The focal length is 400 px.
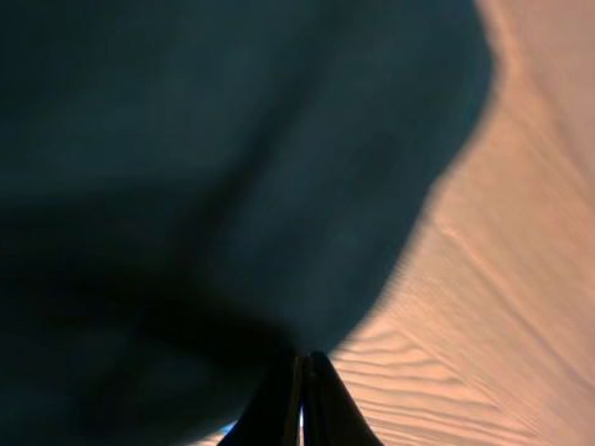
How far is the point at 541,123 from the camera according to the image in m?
0.36

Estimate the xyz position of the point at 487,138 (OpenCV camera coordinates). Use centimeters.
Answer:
(15.8, -7.1, 33.1)

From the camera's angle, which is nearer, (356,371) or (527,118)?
(356,371)

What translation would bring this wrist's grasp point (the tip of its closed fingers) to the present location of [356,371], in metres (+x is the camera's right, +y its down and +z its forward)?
(0.044, 0.080, 0.213)

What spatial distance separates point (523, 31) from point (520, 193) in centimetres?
13.9

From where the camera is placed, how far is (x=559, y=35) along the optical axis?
29.6 centimetres

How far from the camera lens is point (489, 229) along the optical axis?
355 mm

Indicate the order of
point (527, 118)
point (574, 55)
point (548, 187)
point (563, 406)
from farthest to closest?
point (563, 406)
point (548, 187)
point (527, 118)
point (574, 55)

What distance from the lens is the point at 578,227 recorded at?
1.406 ft

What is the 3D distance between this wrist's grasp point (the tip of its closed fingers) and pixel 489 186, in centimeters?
30.5

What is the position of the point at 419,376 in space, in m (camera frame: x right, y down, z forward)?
(0.106, 0.133, 0.346)

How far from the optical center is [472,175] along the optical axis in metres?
0.33

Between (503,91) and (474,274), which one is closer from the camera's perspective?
(503,91)

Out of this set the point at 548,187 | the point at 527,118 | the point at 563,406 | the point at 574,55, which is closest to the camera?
the point at 574,55

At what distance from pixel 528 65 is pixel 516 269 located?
188 millimetres

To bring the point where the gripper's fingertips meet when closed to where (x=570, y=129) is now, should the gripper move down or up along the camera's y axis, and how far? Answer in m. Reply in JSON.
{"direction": "up", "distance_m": 0.123}

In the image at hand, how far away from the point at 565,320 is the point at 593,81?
10.96 inches

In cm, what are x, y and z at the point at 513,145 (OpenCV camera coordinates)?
(19.0, -6.8, 34.9)

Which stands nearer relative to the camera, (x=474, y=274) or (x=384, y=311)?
(x=384, y=311)

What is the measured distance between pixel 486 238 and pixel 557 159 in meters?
0.12

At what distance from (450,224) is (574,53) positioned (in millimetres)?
159

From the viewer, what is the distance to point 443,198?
0.32 metres

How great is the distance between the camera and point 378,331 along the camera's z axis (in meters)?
0.31

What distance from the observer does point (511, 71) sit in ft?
1.08

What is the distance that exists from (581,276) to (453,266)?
0.750 feet

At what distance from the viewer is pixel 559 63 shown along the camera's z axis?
1.044ft
